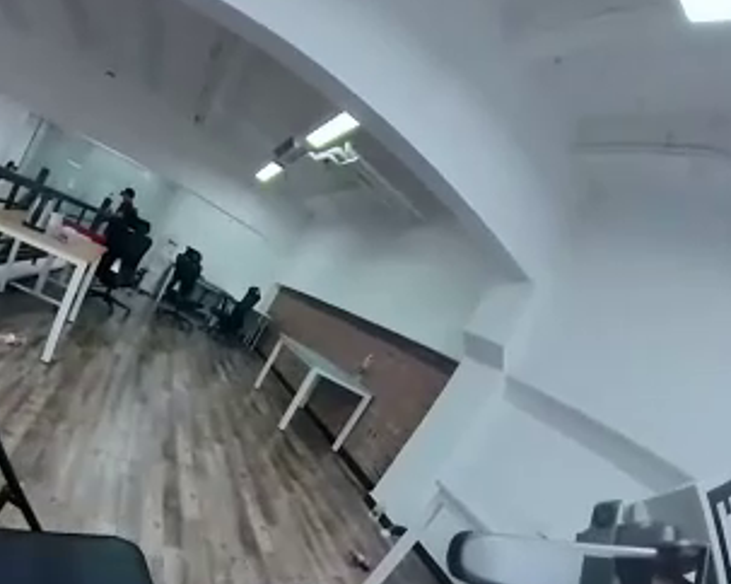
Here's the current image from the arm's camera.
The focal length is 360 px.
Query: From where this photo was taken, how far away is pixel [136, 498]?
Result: 1.17 m.
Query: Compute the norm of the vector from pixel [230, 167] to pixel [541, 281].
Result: 5.33 m.
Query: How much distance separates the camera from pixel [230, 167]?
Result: 6.16 m.
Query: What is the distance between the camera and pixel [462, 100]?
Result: 2.26 m.
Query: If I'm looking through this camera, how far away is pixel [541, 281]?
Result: 2.72 m.
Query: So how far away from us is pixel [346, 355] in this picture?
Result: 4.40 m.
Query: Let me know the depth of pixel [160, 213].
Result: 5.69 m.
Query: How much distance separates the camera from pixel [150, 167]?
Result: 5.60 m.
